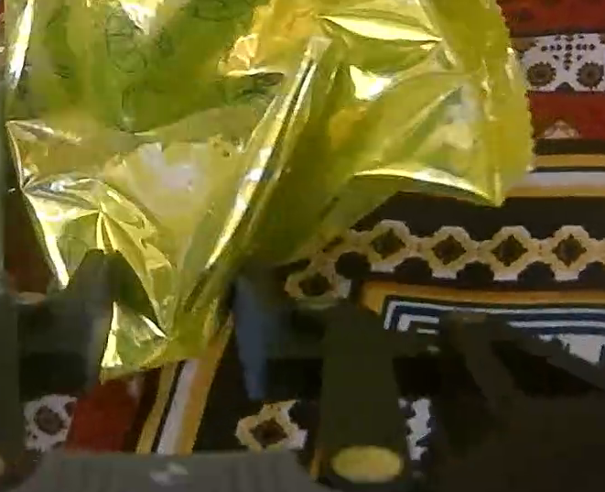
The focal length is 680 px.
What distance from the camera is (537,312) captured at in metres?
0.18

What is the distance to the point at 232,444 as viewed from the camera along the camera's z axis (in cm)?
18.4

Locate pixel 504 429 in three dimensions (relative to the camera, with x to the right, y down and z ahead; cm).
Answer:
(2.1, 1.9, 6.7)

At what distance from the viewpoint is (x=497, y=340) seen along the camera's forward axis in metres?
0.09

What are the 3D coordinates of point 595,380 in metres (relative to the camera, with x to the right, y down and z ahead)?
(0.035, 0.017, 0.076)

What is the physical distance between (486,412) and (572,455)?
0.01 metres

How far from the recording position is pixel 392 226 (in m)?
0.20

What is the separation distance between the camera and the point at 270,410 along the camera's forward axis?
0.19m

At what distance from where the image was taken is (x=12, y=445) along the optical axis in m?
0.06

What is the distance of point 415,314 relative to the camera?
187mm

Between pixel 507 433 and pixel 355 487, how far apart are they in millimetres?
16

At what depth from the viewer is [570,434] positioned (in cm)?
6.6

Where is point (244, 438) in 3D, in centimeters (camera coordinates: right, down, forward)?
(-1.4, 5.4, 18.5)

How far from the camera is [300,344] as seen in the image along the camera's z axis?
0.09 m
